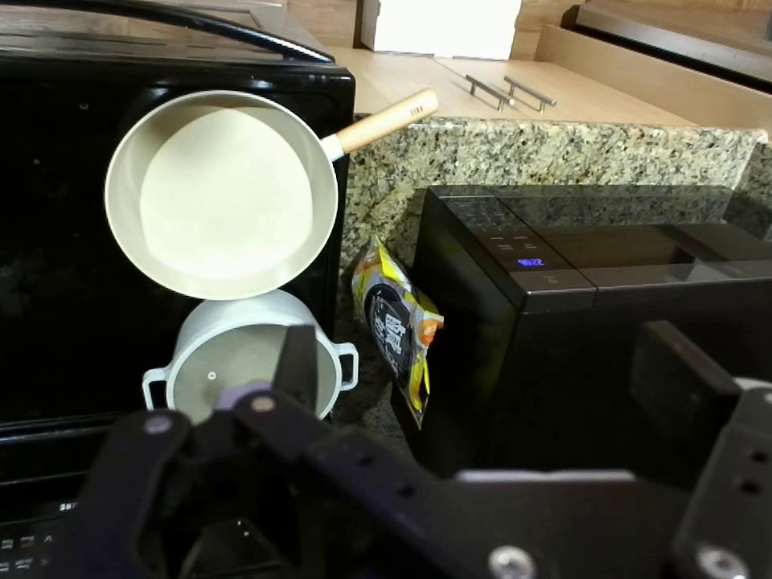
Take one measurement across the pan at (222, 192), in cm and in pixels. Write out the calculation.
Physical size ≈ 26.2 cm
Edge pixels: (270, 100), (271, 289)
Apparent size = sqrt((271 - 270)^2 + (289 - 100)^2) = 189 px
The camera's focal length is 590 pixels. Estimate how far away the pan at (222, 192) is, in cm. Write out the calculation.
Distance from the camera = focal length * physical size / apparent size = 590 * 26.2 / 189 = 81.8 cm
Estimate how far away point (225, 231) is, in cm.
86.1
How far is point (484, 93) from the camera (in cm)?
125.9
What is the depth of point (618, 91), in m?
1.46
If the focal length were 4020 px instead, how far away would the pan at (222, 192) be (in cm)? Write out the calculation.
Distance from the camera = focal length * physical size / apparent size = 4020 * 26.2 / 189 = 557.3 cm
